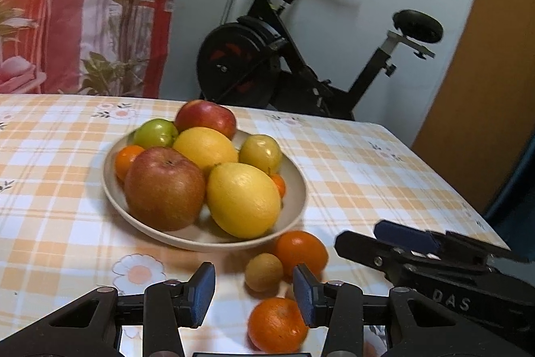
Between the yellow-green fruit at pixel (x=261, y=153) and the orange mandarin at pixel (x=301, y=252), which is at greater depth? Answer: Probably the yellow-green fruit.
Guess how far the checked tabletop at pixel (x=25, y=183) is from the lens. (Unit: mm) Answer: The checked tabletop at pixel (x=25, y=183) sits about 236 mm away.
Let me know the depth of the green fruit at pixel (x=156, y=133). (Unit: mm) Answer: Roughly 277 mm.
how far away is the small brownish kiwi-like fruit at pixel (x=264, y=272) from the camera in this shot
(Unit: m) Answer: Its depth is about 0.207 m.
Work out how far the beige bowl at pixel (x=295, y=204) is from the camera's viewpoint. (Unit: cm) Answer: 28.3 cm or so.
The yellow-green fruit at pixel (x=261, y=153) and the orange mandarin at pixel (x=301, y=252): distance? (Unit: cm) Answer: About 12.0 cm.
